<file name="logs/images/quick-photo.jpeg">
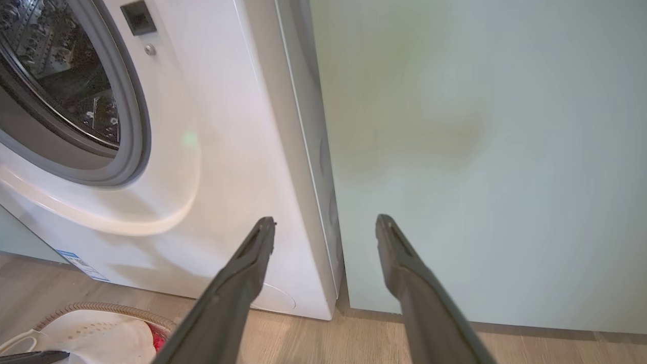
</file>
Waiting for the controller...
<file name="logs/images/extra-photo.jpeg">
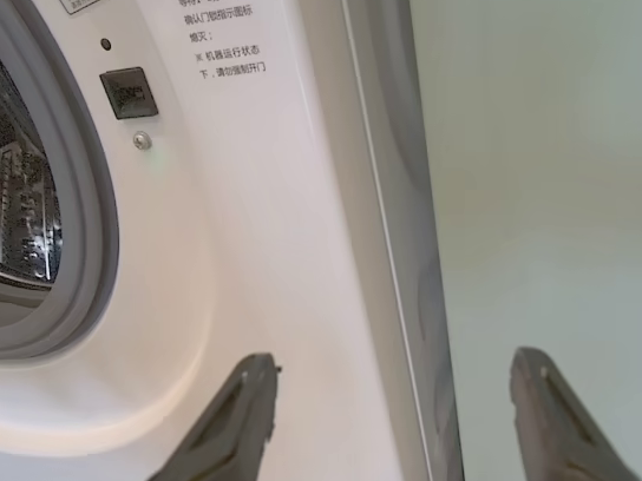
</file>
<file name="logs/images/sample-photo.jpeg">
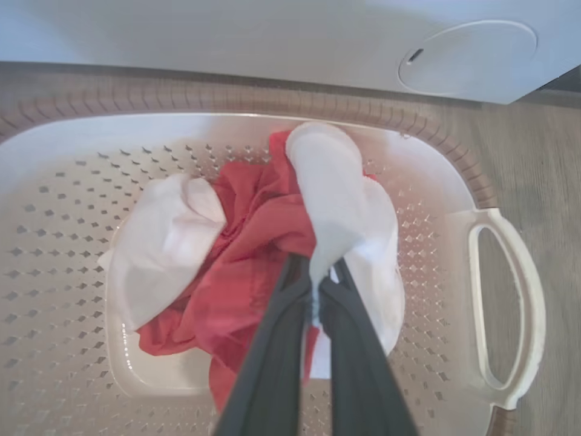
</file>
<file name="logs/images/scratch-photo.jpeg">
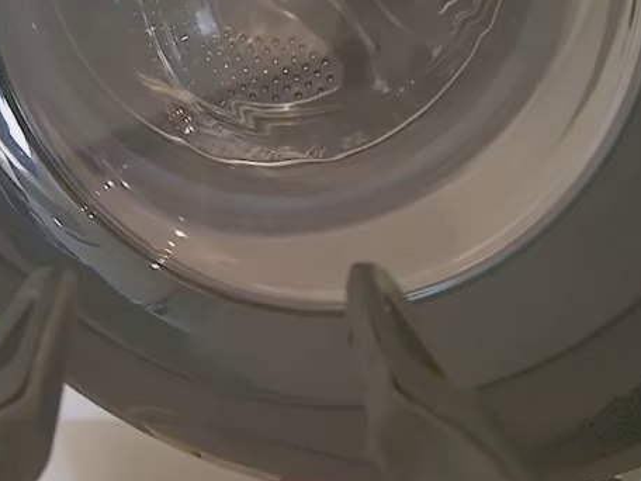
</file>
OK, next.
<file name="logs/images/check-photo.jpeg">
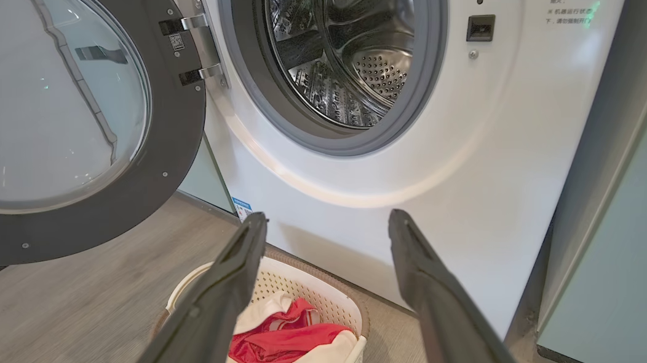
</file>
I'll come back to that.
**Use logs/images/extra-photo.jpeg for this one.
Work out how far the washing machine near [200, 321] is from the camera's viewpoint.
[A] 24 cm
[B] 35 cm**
[B] 35 cm

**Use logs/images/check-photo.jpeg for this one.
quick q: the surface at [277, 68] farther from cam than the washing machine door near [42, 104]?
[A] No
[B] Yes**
[B] Yes

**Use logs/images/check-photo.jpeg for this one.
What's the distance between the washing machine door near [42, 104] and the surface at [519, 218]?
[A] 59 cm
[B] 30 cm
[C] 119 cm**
[A] 59 cm

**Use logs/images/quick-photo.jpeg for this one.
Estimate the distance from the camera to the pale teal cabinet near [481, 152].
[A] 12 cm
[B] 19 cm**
[B] 19 cm

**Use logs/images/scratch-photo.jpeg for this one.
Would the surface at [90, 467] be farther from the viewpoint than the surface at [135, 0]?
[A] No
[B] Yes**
[B] Yes

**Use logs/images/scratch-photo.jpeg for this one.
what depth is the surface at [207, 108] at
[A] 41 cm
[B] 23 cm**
[A] 41 cm

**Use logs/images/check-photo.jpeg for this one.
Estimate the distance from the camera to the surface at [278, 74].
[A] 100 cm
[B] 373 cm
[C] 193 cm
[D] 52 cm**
[D] 52 cm

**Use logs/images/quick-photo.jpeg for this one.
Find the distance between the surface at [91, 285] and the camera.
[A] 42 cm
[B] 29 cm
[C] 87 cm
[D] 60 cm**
[D] 60 cm

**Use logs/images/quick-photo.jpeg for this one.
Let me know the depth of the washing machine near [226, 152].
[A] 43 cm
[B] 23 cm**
[B] 23 cm

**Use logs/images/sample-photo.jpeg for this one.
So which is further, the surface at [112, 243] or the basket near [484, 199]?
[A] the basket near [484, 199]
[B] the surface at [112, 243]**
[B] the surface at [112, 243]

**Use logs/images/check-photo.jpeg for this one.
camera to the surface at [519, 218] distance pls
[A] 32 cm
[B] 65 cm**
[A] 32 cm

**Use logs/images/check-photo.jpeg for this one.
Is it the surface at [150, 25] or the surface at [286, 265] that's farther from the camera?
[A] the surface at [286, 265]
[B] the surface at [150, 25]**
[A] the surface at [286, 265]

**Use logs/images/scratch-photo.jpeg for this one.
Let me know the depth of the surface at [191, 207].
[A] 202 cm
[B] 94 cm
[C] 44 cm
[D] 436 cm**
[C] 44 cm

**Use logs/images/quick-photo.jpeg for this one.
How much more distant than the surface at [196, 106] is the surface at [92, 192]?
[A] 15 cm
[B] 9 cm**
[A] 15 cm

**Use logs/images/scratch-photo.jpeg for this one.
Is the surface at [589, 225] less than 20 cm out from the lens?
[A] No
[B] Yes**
[A] No

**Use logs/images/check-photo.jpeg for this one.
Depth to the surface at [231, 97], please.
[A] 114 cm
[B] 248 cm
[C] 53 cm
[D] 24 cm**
[C] 53 cm

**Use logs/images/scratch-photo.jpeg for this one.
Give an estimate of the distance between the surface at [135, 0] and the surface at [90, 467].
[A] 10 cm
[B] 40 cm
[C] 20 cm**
[B] 40 cm

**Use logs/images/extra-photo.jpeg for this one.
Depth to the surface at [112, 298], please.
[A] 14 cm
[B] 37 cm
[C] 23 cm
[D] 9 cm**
[B] 37 cm

